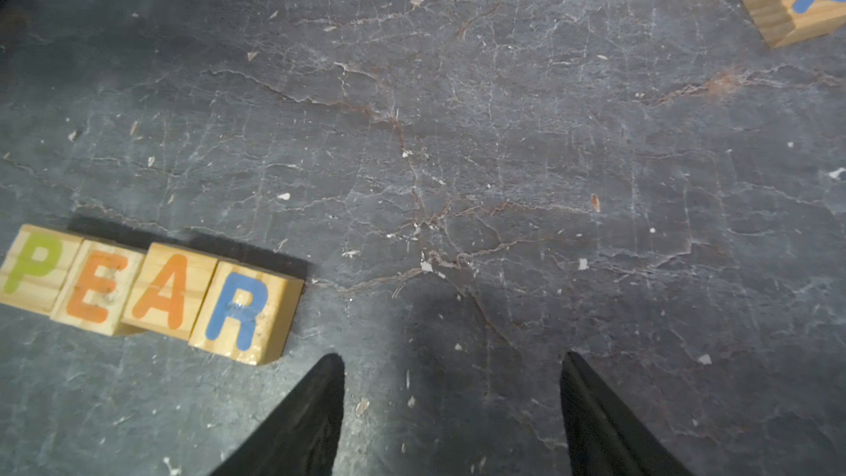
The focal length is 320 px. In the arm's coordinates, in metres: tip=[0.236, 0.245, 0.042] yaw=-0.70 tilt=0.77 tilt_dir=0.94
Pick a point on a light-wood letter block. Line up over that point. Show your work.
Light-wood letter block: at (177, 271)
Where the gripper would land: (460, 361)
Gap right in the image ≈ -0.110 m
Gap up in the image ≈ 0.030 m
Image right, in the arm's axes = (cos(yaw), sin(yaw)) = (cos(-0.70), sin(-0.70)) = (0.765, -0.644)
Image up, in the arm's axes = (-sin(yaw), cos(yaw)) = (0.644, 0.765)
Move = gap right × image right + gap up × image up = -0.110 × (0.765, -0.644) + 0.030 × (0.644, 0.765) = (-0.065, 0.094) m
Goal = tip + move = (0.236, 0.245) + (-0.065, 0.094) = (0.171, 0.339) m
Distance to move = √((-0.065)² + 0.094²) = 0.114 m
Lined up before moving (within 0.02 m)? 0.114 ≥ 0.02, so no
